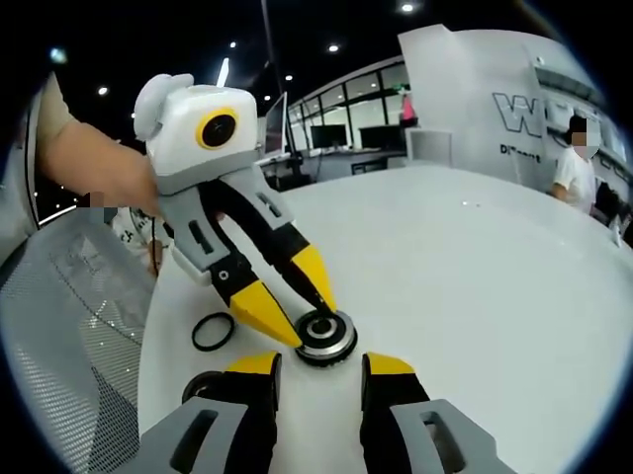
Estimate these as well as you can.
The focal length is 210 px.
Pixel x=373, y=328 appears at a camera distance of 14.7 cm.
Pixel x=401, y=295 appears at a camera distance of 17.2 cm.
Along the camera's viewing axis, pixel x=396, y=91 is 239.1 cm out.
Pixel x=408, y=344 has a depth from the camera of 12.7 cm.
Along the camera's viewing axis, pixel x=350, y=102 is 308.7 cm out.
